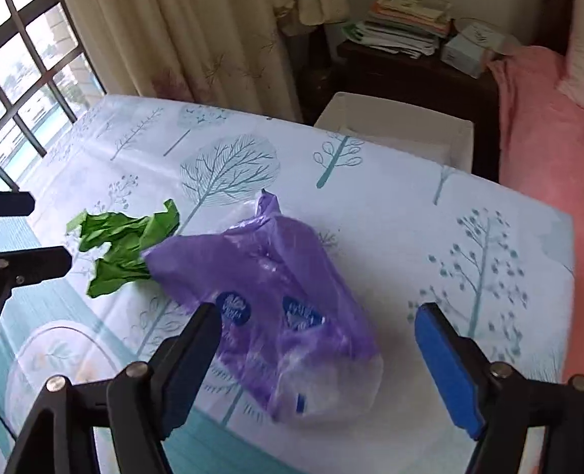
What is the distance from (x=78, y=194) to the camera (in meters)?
0.295

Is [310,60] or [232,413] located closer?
[232,413]

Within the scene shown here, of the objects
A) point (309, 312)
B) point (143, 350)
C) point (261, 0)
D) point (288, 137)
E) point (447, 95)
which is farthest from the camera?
point (447, 95)

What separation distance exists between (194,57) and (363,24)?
46.8 centimetres

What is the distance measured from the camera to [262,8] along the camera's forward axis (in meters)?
0.562

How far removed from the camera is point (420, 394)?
0.494 ft

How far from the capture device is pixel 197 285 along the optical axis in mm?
178

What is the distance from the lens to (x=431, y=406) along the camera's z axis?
0.146m

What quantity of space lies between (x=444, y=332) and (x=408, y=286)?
0.101 m

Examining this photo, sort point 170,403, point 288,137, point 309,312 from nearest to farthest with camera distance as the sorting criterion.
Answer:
point 170,403
point 309,312
point 288,137

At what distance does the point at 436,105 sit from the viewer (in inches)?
25.37

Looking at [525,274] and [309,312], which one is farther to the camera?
[525,274]

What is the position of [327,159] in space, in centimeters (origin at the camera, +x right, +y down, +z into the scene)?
(3.0, -6.5, 25.3)

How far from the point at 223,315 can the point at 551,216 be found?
0.262 metres

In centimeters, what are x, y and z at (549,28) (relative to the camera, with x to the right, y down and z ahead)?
(71.8, -59.2, 48.6)

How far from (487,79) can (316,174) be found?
63.2cm

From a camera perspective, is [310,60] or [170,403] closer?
[170,403]

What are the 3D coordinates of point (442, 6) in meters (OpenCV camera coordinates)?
(0.412, -0.651, 0.613)

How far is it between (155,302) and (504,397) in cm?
21.8

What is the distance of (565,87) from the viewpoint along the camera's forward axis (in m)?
0.427

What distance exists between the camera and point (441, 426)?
0.452 feet

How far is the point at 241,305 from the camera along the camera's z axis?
0.173 meters

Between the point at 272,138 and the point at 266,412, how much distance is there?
227 millimetres
